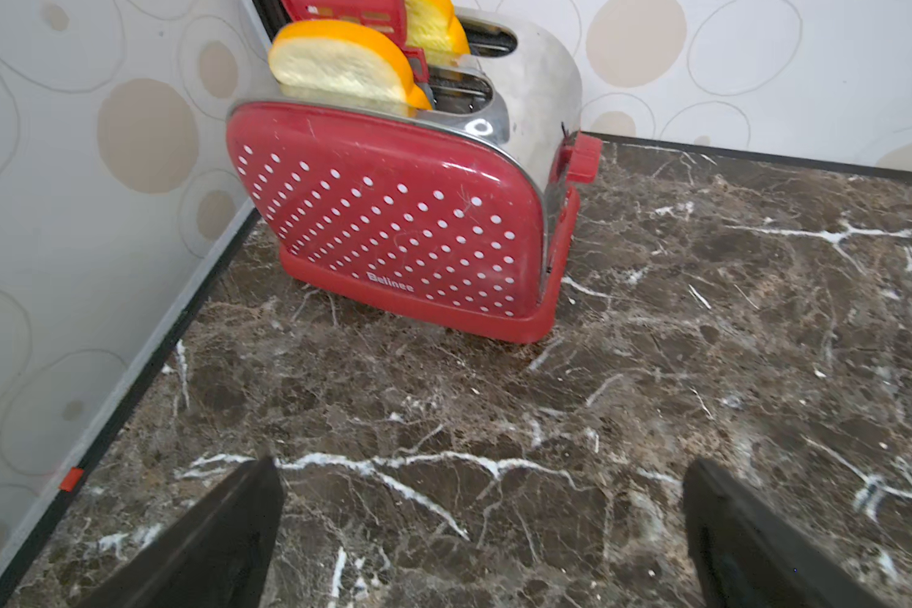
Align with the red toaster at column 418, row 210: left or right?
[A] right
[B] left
B
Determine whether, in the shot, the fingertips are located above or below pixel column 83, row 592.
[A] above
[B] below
A
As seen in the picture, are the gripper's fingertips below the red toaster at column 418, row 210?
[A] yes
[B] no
A
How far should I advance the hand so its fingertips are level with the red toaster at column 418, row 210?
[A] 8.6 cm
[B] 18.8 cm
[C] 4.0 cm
B
